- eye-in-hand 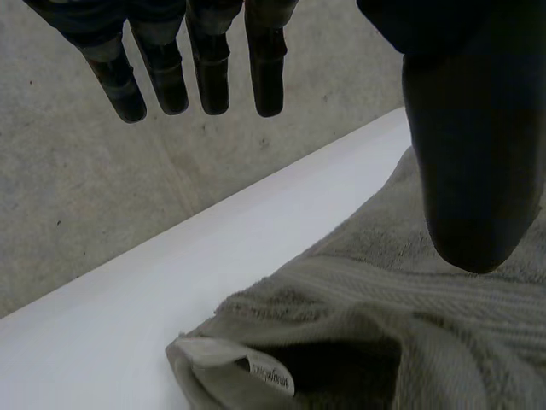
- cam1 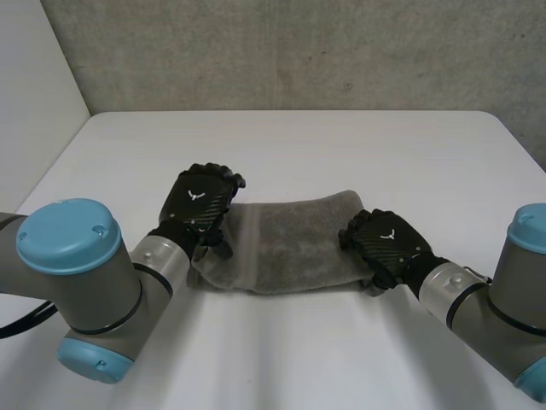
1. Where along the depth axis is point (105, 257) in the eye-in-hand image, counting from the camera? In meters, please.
0.604 m
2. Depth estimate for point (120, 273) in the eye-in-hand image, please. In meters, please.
0.496 m
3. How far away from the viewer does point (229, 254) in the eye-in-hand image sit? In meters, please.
0.407 m
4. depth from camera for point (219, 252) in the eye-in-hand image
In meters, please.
0.421 m
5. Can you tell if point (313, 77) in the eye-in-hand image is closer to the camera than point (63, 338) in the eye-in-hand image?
No
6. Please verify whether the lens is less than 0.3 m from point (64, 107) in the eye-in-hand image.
No
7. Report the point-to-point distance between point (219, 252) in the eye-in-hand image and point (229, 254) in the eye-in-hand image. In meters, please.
0.019 m
